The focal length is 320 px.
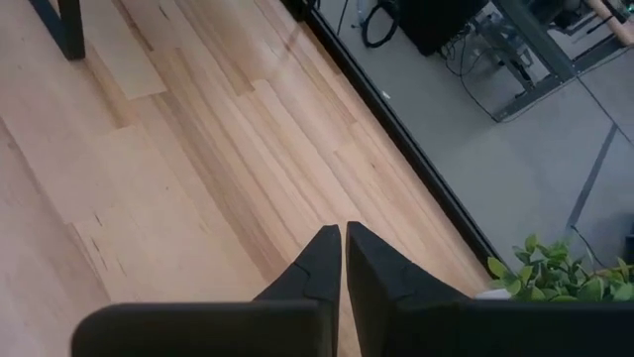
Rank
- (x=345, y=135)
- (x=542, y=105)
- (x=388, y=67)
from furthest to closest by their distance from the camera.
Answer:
1. (x=542, y=105)
2. (x=388, y=67)
3. (x=345, y=135)

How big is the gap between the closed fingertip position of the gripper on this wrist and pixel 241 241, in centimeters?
22.1

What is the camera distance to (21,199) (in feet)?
0.80

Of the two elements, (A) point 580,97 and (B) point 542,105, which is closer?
(B) point 542,105

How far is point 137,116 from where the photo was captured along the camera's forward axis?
31.3cm

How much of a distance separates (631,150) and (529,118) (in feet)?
6.03

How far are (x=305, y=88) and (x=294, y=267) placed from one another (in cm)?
39.2

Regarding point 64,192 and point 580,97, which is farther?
point 580,97

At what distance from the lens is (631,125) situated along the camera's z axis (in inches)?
147.74

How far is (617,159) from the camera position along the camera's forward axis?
10.748 ft

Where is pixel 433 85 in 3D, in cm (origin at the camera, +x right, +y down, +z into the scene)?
(83.7, -66.2, 224.8)

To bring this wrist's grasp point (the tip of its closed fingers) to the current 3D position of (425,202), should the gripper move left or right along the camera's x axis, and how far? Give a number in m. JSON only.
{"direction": "right", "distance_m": 0.147}

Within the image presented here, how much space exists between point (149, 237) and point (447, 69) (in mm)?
2609

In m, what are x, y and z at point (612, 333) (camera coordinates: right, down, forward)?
(0.033, 0.017, 0.035)

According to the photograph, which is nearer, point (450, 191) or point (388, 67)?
point (450, 191)

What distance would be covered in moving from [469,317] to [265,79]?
0.41 m

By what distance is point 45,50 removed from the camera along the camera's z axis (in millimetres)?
298

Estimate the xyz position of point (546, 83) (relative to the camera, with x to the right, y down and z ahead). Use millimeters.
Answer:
(1619, -671, 2218)

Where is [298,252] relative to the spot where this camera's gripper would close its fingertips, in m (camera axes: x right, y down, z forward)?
(-0.027, 0.056, 0.225)

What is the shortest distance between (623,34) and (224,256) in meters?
2.48

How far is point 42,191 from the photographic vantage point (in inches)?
9.94

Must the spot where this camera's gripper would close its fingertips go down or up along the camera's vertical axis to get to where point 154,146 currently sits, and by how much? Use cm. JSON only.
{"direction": "up", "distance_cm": 5.1}

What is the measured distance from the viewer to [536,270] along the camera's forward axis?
34.6cm

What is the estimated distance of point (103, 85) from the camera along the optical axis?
0.31 meters

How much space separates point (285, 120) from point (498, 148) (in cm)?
236.5

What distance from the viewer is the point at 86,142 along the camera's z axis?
28.2cm

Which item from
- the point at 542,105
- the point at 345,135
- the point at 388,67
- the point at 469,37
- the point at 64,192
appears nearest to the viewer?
the point at 64,192
